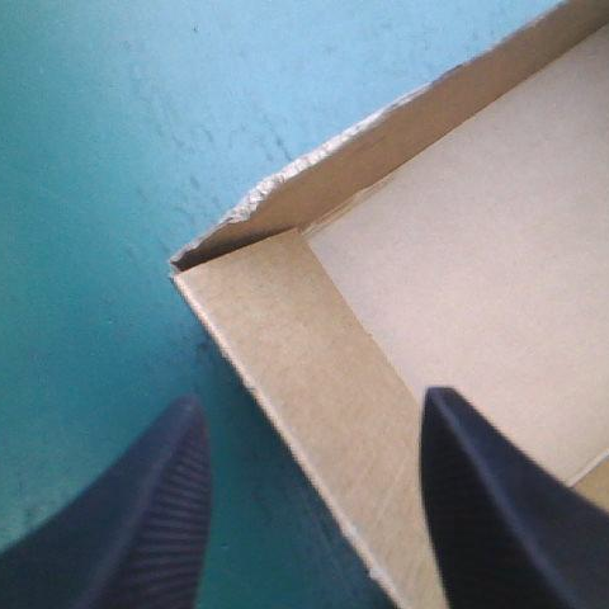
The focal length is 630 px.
How far forward along the gripper's pointing direction does the box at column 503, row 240 sit relative to the gripper's fingertips, in meters? Tell me briefly. Close to 0.199 meters.
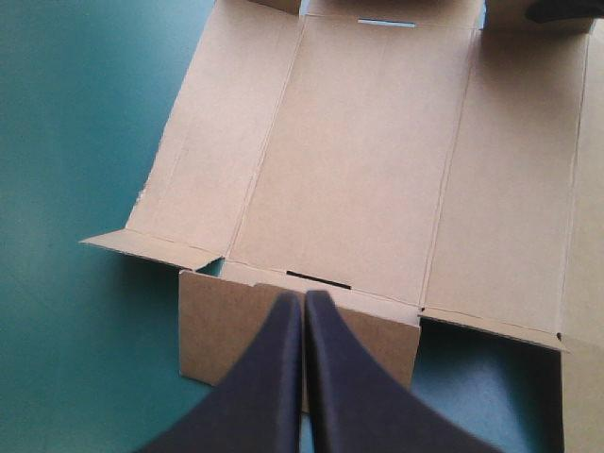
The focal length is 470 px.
How far forward along the gripper's pointing direction does the box at column 393, row 155 sit relative to the gripper's fingertips, in meters? Tell me briefly. Close to 0.297 meters.
